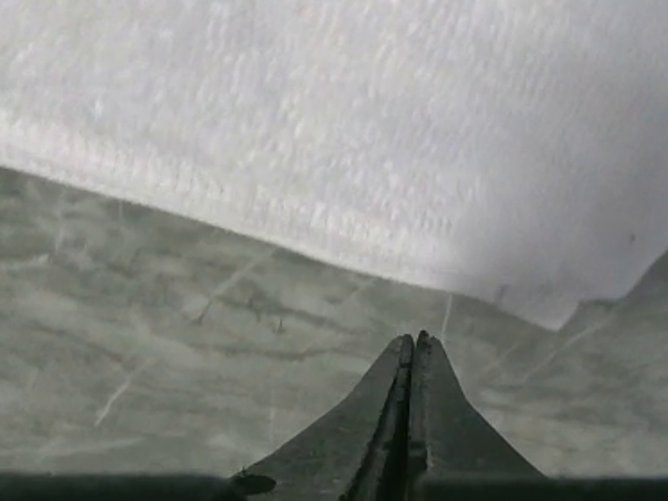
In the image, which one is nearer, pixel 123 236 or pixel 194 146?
pixel 194 146

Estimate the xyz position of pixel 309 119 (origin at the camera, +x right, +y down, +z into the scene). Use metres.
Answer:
(-0.004, -0.025, 0.137)

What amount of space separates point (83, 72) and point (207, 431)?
4.91 inches

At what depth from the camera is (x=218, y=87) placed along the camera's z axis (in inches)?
5.34

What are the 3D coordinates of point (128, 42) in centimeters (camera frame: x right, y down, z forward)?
(-3.6, -3.7, 13.3)

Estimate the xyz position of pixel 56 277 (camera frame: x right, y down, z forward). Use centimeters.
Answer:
(-6.8, 0.7, 18.6)

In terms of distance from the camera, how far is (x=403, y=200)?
145 mm

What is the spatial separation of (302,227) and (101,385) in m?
0.098

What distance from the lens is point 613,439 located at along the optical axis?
0.623ft

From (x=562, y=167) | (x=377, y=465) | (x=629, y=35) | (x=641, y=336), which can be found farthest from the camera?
(x=641, y=336)

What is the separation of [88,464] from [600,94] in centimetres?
21.4

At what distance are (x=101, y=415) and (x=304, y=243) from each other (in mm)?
110

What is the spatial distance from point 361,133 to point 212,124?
29 millimetres

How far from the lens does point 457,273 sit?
157mm

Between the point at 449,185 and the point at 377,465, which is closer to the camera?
the point at 377,465

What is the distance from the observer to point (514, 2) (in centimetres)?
11.2

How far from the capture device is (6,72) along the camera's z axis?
0.144 metres

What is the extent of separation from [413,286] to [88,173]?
7.4 centimetres

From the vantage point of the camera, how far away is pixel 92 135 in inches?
5.91

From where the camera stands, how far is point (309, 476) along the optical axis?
0.078m

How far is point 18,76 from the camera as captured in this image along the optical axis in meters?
0.144

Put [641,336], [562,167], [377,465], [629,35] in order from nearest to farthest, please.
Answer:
1. [377,465]
2. [629,35]
3. [562,167]
4. [641,336]

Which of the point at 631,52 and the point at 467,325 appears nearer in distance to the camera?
the point at 631,52
